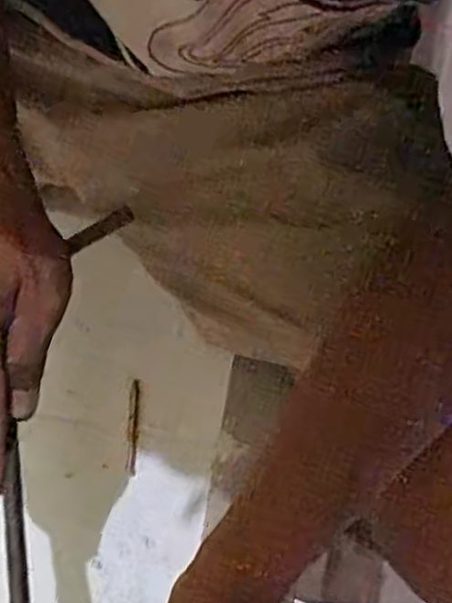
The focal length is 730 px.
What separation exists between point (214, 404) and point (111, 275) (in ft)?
0.42

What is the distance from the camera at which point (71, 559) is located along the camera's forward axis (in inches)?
20.42

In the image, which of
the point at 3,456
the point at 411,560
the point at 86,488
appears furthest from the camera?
the point at 86,488

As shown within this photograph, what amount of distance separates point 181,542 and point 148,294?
0.19 metres

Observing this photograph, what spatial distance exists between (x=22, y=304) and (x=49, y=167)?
0.423 feet

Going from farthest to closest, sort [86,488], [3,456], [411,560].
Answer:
[86,488], [411,560], [3,456]

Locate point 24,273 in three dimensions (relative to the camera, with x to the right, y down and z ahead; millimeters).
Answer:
(-106, -14, 382)

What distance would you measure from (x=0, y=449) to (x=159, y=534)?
0.19m

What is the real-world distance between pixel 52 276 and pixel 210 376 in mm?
204

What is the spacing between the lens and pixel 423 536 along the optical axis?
0.42 meters

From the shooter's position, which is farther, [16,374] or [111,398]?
[111,398]

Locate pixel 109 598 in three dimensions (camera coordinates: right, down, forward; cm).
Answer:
(-8.2, 21.0, 50.9)

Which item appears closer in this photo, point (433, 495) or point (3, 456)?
point (3, 456)

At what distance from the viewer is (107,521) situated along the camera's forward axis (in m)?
0.53

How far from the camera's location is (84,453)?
54.6 centimetres

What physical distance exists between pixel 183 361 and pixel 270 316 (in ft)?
0.34

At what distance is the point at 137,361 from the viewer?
56.2 centimetres

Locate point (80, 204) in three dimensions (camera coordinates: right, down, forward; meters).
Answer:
(-0.098, -0.065, 0.491)

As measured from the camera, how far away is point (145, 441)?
54.6 cm

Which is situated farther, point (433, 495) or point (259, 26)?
point (433, 495)

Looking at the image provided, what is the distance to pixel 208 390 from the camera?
561mm

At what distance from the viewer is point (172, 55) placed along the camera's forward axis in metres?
0.40

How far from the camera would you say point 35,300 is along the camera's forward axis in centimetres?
38.6
